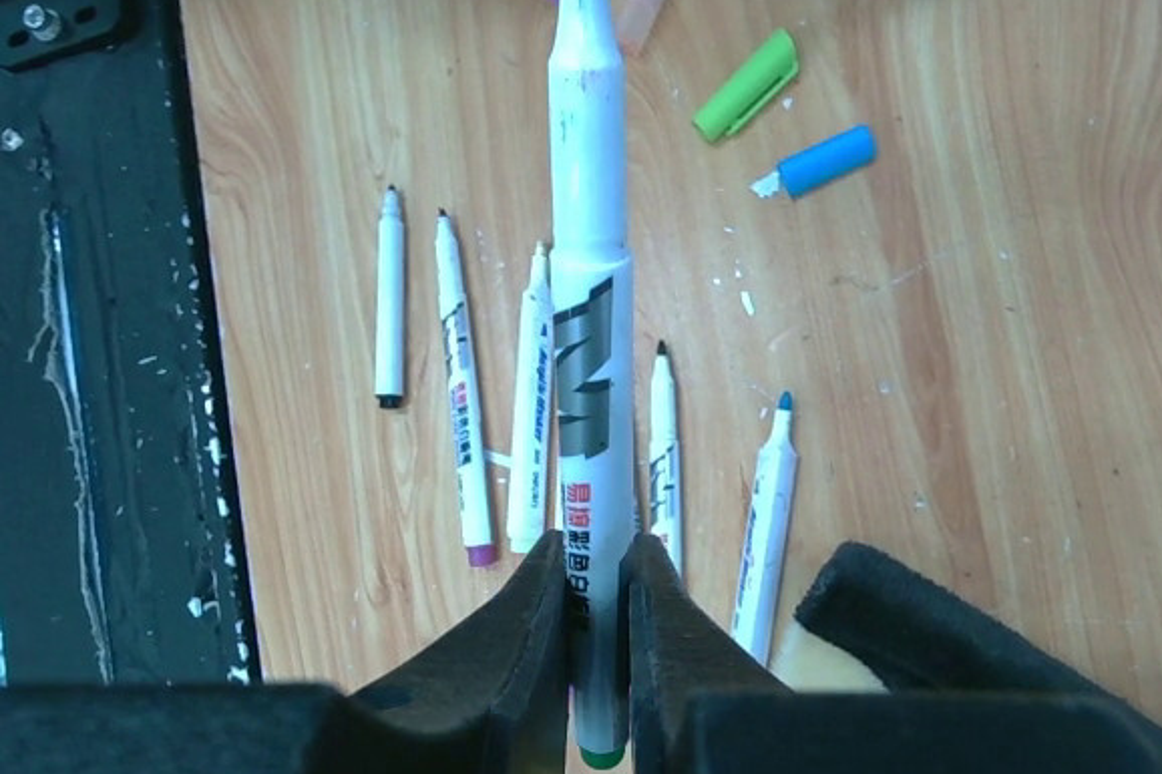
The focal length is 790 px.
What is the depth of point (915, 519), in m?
0.255
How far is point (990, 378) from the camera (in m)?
0.251
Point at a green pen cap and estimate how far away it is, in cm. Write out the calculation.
Location: (770, 69)
Endpoints: (702, 135), (793, 44)
Size in pixels = √((793 − 702)² + (135 − 44)²) = 129 px
True size ≈ 4.1 cm
Depth = focal length × true size / size in pixels = 790 × 4.1 / 129 = 25.1 cm
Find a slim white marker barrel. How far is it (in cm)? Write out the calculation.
Location: (391, 270)
Endpoints: (388, 407), (393, 188)
Size in pixels = √((393 − 388)² + (407 − 188)²) = 219 px
True size ≈ 8.4 cm
Depth = focal length × true size / size in pixels = 790 × 8.4 / 219 = 30.3 cm
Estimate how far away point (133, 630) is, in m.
0.319
